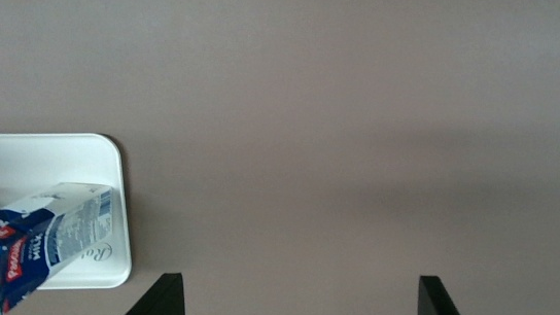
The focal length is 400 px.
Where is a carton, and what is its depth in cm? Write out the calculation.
Location: (51, 225)
Edges: (15, 201), (65, 265)
Span in pixels = √((65 - 15)² + (265 - 201)²) = 81 px
True span ≈ 8.7 cm
Depth = focal length · true span / span in pixels = 400 · 8.7 / 81 = 43.0 cm
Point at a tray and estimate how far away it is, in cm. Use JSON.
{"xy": [37, 162], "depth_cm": 52.9}
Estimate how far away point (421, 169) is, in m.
0.55
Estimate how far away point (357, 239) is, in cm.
56.2
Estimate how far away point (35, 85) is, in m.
0.51
